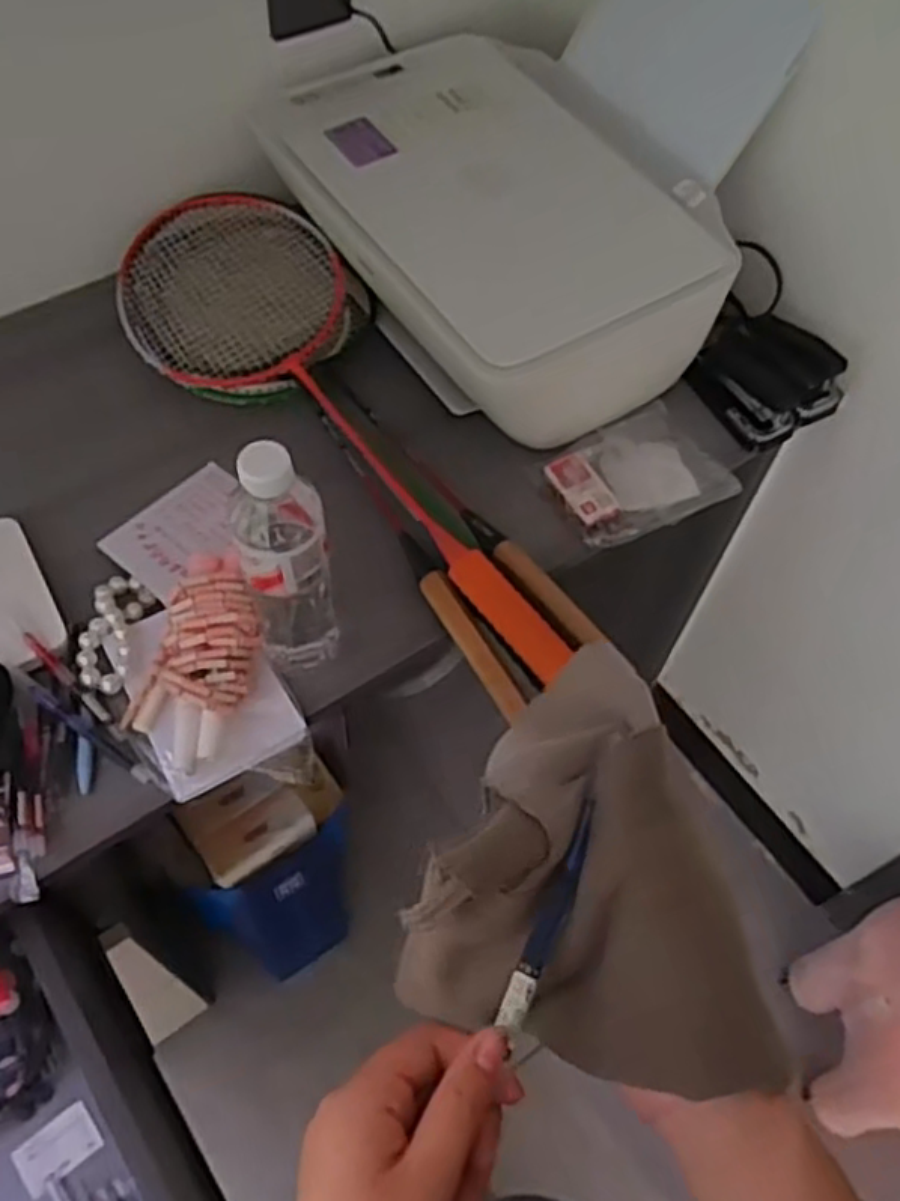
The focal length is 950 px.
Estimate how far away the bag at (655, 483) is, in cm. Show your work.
Edges: (583, 539), (725, 466)
Real size ≈ 14.4 cm
Size in pixels = √((725 - 583)² + (539 - 466)²) = 160 px
Distance = focal length · real size / size in pixels = 950 · 14.4 / 160 = 85.5 cm
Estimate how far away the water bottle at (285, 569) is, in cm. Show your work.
Edges: (268, 439), (296, 670)
Real size ≈ 15.9 cm
Size in pixels = √((296 - 268)² + (670 - 439)²) = 233 px
Distance = focal length · real size / size in pixels = 950 · 15.9 / 233 = 64.8 cm
